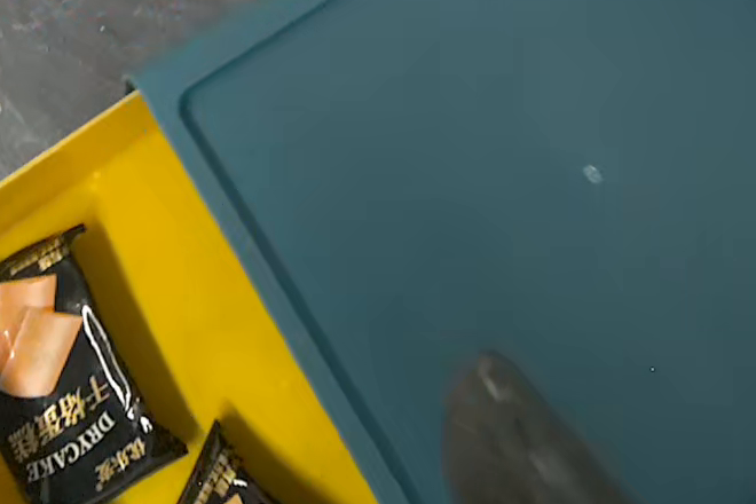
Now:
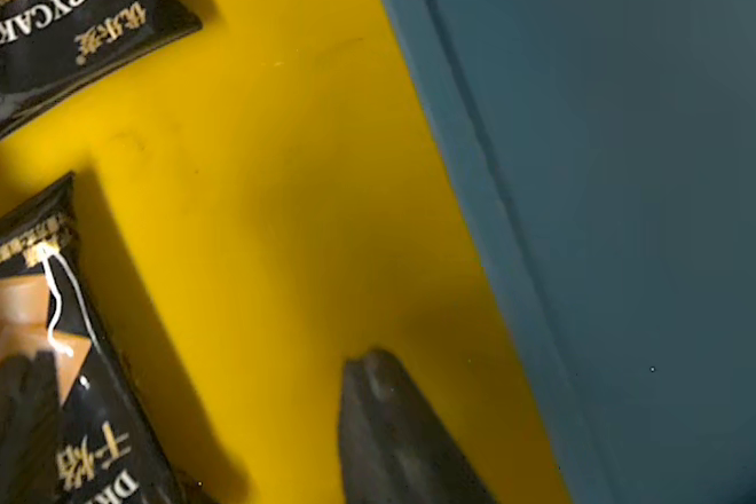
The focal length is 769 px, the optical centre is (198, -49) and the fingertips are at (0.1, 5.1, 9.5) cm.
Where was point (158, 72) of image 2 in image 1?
[153, 491]
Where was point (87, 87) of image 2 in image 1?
out of view
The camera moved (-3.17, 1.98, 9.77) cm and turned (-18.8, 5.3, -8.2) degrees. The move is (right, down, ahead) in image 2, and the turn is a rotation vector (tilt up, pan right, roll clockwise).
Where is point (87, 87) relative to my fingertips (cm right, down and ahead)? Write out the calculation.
In image 1: out of view, so can't triangulate
Depth ≈ 17.2 cm
Right of the camera ≈ -2.5 cm
Down from the camera ≈ 2.8 cm
Offset = (right, down, depth) − fingertips = (-2.5, 2.8, 17.2) − (0.1, 5.1, 9.5) = (-2.6, -2.3, 7.7) cm
If I closed now, would that point be between the fingertips? no
